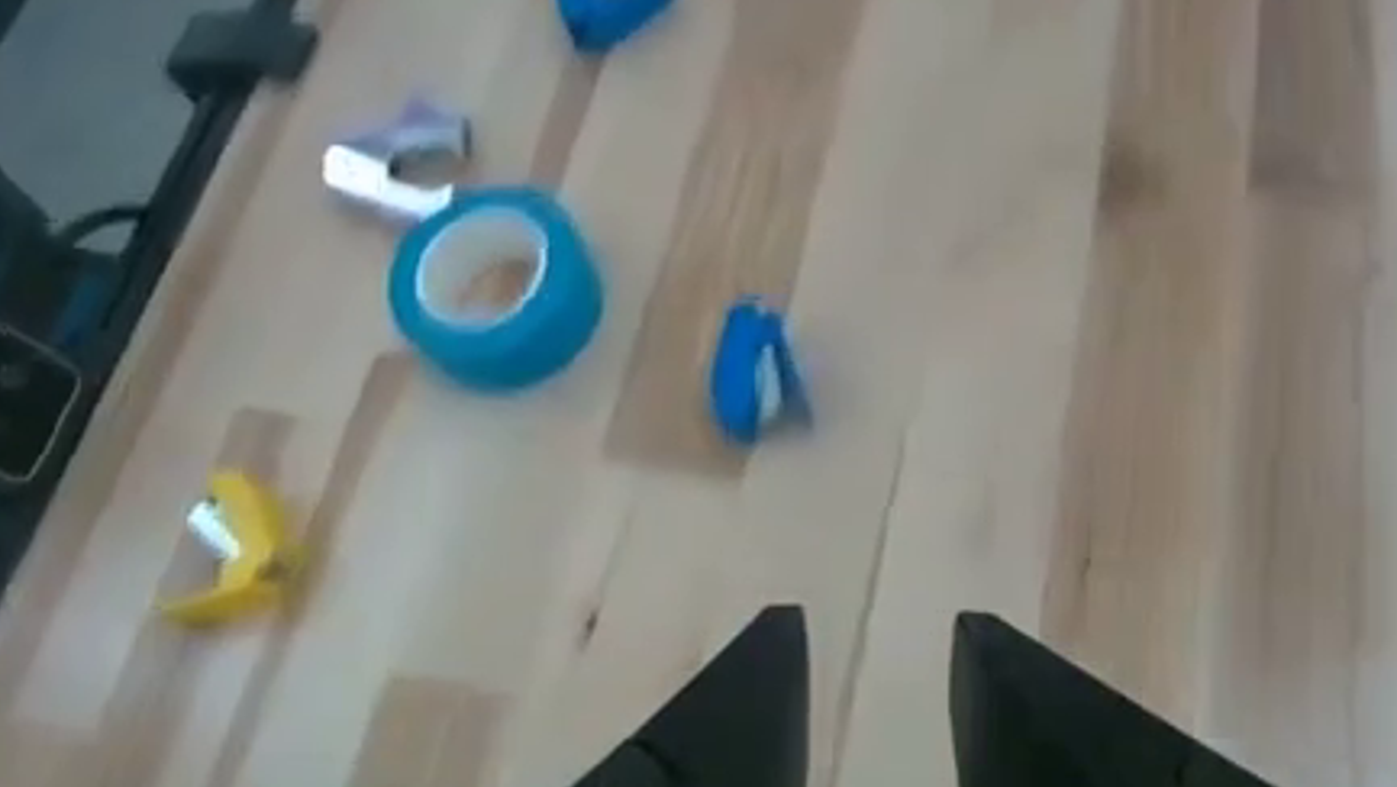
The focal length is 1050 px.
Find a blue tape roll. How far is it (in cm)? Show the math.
Pixel: (498, 343)
Edges: (428, 356), (568, 217)
Apparent size = sqrt((568 - 428)^2 + (356 - 217)^2) = 197 px
Actual size ≈ 6.0 cm
Distance = focal length * actual size / apparent size = 1050 * 6.0 / 197 = 32.0 cm
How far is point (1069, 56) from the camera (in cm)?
34.6
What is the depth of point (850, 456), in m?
0.304
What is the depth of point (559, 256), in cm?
31.9
